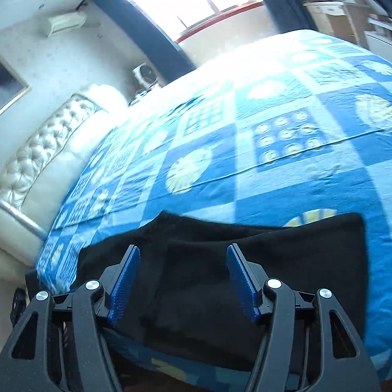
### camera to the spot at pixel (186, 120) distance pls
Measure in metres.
0.640 m or so.

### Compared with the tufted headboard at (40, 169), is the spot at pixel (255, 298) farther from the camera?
no

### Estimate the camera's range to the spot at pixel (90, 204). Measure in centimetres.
About 70.2 cm.

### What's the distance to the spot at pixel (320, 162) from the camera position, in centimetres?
It's roughly 24.1 cm from the lens.

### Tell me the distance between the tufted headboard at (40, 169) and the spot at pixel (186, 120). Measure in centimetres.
My estimate is 112.3 cm.

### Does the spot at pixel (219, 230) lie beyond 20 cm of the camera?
yes

